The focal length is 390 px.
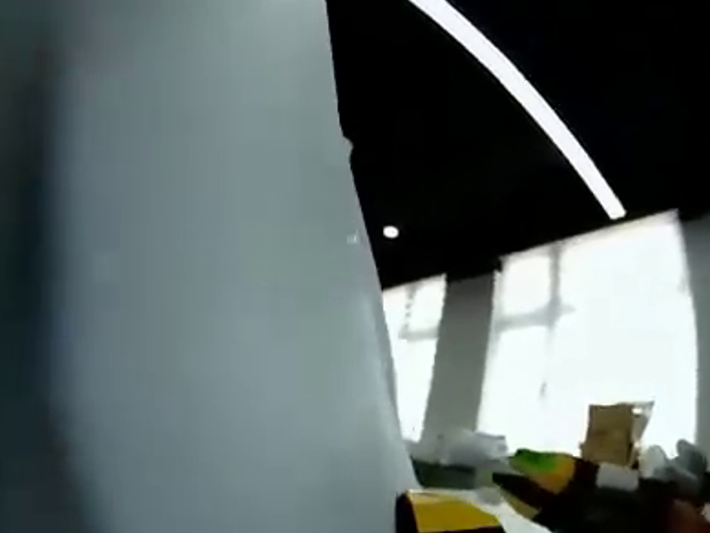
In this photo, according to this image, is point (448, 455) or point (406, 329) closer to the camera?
point (448, 455)

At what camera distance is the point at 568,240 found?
291.6 centimetres

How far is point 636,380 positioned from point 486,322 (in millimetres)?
1516

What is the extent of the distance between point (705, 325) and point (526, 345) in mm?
1467

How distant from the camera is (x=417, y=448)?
3.151 m

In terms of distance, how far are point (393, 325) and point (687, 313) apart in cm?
314.3

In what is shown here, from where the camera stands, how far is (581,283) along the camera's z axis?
264.6 cm

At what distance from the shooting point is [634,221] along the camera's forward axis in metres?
2.442

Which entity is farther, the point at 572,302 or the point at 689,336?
the point at 572,302

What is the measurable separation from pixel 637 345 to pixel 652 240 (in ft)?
2.766

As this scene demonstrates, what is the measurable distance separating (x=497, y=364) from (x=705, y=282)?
1839 millimetres

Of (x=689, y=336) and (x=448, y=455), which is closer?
(x=689, y=336)

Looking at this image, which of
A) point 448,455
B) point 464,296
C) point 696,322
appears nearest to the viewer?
point 696,322

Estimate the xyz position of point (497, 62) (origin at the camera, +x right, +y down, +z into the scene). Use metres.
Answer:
(0.651, -1.000, 1.578)

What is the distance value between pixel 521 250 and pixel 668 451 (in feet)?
7.147

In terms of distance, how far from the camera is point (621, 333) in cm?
220.0

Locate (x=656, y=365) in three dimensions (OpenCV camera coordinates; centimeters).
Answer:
(195.4, 59.2, 188.0)

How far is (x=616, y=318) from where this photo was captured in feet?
7.481

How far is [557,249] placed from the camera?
2975 mm

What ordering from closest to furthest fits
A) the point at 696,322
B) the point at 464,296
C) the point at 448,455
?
1. the point at 696,322
2. the point at 448,455
3. the point at 464,296

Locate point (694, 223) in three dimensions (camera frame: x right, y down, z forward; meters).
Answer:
(2.457, -0.415, 1.998)

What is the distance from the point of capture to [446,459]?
2443mm

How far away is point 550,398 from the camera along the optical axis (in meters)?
2.434
